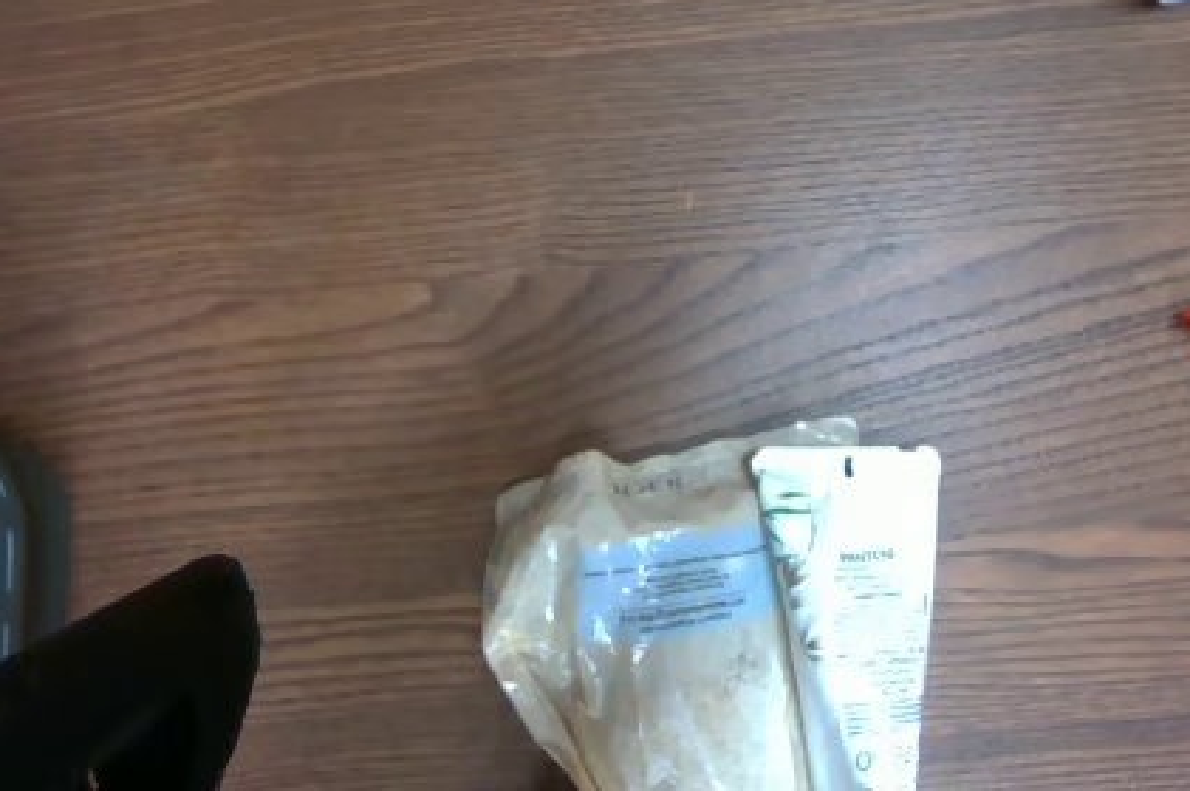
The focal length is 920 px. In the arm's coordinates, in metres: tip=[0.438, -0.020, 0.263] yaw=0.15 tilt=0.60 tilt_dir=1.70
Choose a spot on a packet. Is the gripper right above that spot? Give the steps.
Packet: at (637, 651)
Where the gripper would land: (709, 471)
Gap right in the image ≈ -0.025 m
Gap up in the image ≈ -0.062 m
Image right, in the arm's axes = (cos(yaw), sin(yaw)) = (cos(0.15), sin(0.15)) = (0.989, 0.149)
Image up, in the arm's axes = (-sin(yaw), cos(yaw)) = (-0.149, 0.989)
Move = gap right × image right + gap up × image up = -0.025 × (0.989, 0.149) + (-0.062) × (-0.149, 0.989) = (-0.015, -0.065) m
Goal = tip + move = (0.438, -0.020) + (-0.015, -0.065) = (0.423, -0.085) m
Length of the move = √((-0.015)² + (-0.065)²) = 0.067 m
Lined up (within 0.02 m)? 0.067 ≥ 0.02, so no
